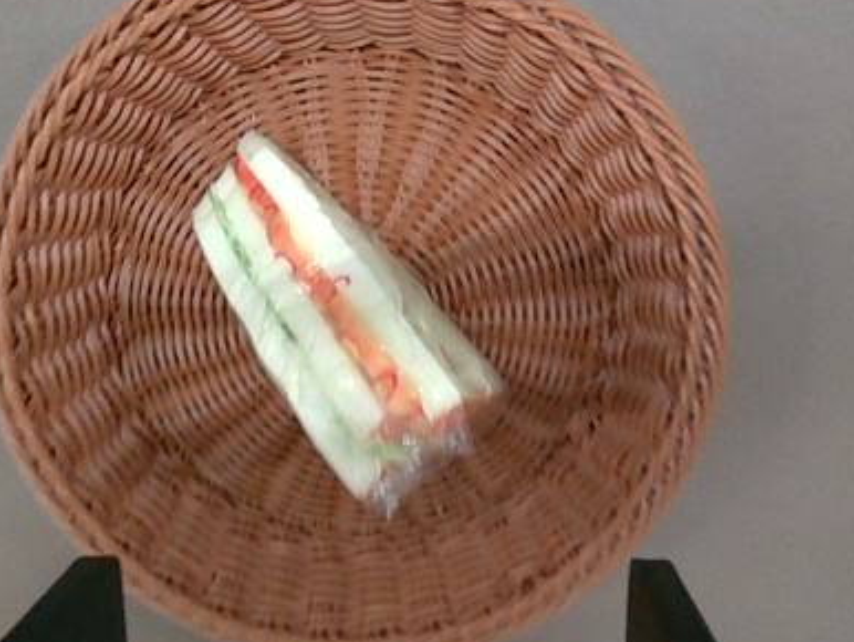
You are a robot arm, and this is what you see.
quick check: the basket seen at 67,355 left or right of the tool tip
left
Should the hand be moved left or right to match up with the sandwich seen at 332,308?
left
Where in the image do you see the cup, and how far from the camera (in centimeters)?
Can't see any cup
